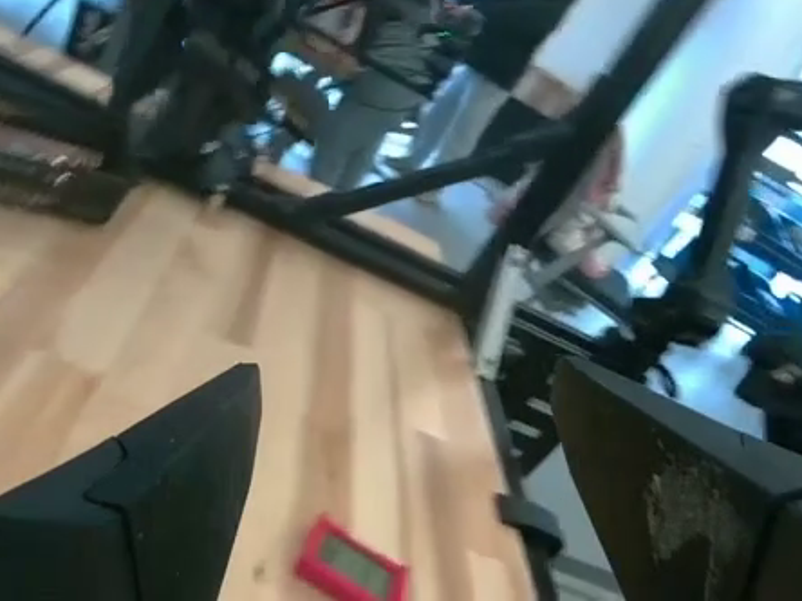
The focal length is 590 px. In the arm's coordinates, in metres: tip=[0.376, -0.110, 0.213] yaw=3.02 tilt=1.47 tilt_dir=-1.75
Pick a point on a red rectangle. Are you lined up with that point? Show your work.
Red rectangle: pixel (356, 562)
Going straight down, the gripper lands: below the picture
Offset right in the picture ≈ 0.098 m
Offset up in the picture ≈ 0.138 m
Picture right, in the arm's axes = (cos(yaw), sin(yaw)) = (cos(3.02), sin(3.02)) = (-0.993, 0.121)
Picture up, in the arm's axes = (-sin(yaw), cos(yaw)) = (-0.121, -0.993)
Move = offset right × picture right + offset up × picture up = 0.098 × (-0.993, 0.121) + 0.138 × (-0.121, -0.993) = (-0.114, -0.125) m
Goal = tip + move = (0.376, -0.110) + (-0.114, -0.125) = (0.262, -0.235) m
Length of the move = √((-0.114)² + (-0.125)²) = 0.169 m
Lined up (within 0.02 m)? 0.169 ≥ 0.02, so no
